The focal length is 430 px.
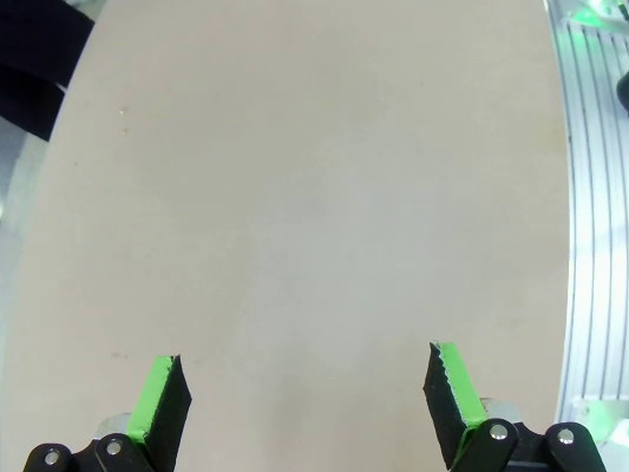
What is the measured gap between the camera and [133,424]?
9.7 centimetres

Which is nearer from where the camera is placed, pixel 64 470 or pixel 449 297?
pixel 64 470

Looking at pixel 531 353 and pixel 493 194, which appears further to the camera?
pixel 493 194

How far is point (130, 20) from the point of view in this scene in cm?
50.0

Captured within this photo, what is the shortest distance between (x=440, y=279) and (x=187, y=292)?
0.241 meters

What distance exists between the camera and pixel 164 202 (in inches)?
16.85

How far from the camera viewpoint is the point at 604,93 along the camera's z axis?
0.558 meters

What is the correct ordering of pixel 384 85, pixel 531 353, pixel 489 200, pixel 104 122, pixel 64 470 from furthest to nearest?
pixel 104 122, pixel 384 85, pixel 489 200, pixel 531 353, pixel 64 470

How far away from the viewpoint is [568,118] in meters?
0.561

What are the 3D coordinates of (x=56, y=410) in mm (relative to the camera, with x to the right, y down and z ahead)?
(-289, 194, 390)

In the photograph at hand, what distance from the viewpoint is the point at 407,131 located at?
0.411 m

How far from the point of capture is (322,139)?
1.378ft

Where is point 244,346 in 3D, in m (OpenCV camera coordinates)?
(-0.064, 0.102, 0.384)

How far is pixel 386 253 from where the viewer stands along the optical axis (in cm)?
38.7

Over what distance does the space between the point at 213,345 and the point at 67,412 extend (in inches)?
7.77

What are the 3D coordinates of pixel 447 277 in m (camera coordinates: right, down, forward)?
(0.121, 0.038, 0.375)

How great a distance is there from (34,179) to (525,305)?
1.816 meters

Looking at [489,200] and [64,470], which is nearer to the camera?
[64,470]

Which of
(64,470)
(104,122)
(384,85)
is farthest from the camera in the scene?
(104,122)

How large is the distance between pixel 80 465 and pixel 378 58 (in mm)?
449

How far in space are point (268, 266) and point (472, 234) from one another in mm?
194

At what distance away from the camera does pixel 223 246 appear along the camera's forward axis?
1.341ft

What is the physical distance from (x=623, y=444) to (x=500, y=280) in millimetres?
302
